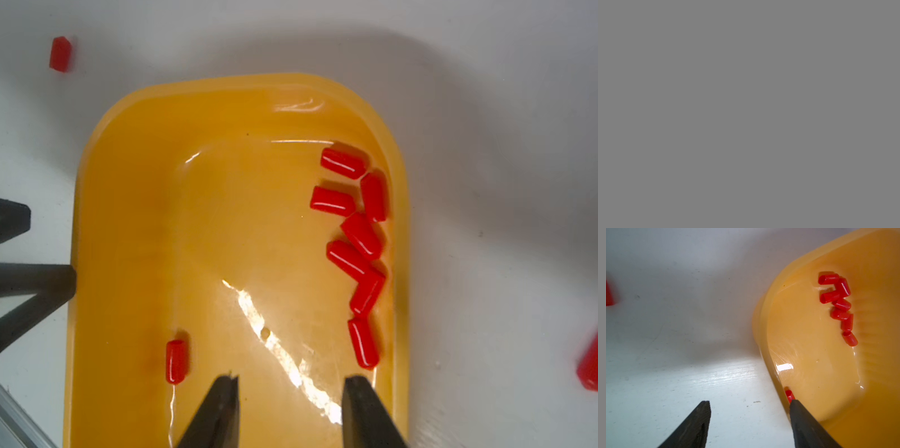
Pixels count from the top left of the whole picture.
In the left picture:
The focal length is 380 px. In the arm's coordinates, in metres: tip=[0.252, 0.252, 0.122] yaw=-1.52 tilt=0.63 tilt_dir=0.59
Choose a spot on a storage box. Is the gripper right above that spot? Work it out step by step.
Storage box: pixel (85, 196)
Where the gripper would land: (353, 300)
Error right in the picture ≈ -0.127 m
Error up in the picture ≈ 0.050 m
Picture right, in the arm's axes = (cos(yaw), sin(yaw)) = (cos(-1.52), sin(-1.52)) = (0.051, -0.999)
Picture up, in the arm's axes = (-sin(yaw), cos(yaw)) = (0.999, 0.051)
Move = error right · picture right + error up · picture up = -0.127 · (0.051, -0.999) + 0.050 · (0.999, 0.051) = (0.043, 0.129) m
New position = tip + move = (0.252, 0.252) + (0.043, 0.129) = (0.295, 0.381) m
Length of the move = √(0.043² + 0.129²) = 0.136 m
Lined up (within 0.02 m)? 0.136 ≥ 0.02, so no
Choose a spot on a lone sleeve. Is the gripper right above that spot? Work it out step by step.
Lone sleeve: pixel (175, 360)
Where the gripper would land: (353, 300)
Error right in the picture ≈ -0.108 m
Error up in the picture ≈ -0.041 m
Picture right, in the arm's axes = (cos(yaw), sin(yaw)) = (cos(-1.52), sin(-1.52)) = (0.051, -0.999)
Picture up, in the arm's axes = (-sin(yaw), cos(yaw)) = (0.999, 0.051)
Move = error right · picture right + error up · picture up = -0.108 · (0.051, -0.999) + (-0.041) · (0.999, 0.051) = (-0.046, 0.106) m
New position = tip + move = (0.252, 0.252) + (-0.046, 0.106) = (0.206, 0.358) m
Length of the move = √((-0.046)² + 0.106²) = 0.116 m
Lined up (within 0.02 m)? 0.116 ≥ 0.02, so no
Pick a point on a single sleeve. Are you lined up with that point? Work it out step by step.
Single sleeve: pixel (59, 54)
Where the gripper would land: (353, 300)
Error right in the picture ≈ -0.215 m
Error up in the picture ≈ 0.151 m
Picture right, in the arm's axes = (cos(yaw), sin(yaw)) = (cos(-1.52), sin(-1.52)) = (0.051, -0.999)
Picture up, in the arm's axes = (-sin(yaw), cos(yaw)) = (0.999, 0.051)
Move = error right · picture right + error up · picture up = -0.215 · (0.051, -0.999) + 0.151 · (0.999, 0.051) = (0.140, 0.222) m
New position = tip + move = (0.252, 0.252) + (0.140, 0.222) = (0.392, 0.474) m
Length of the move = √(0.140² + 0.222²) = 0.262 m
Lined up (within 0.02 m)? 0.262 ≥ 0.02, so no
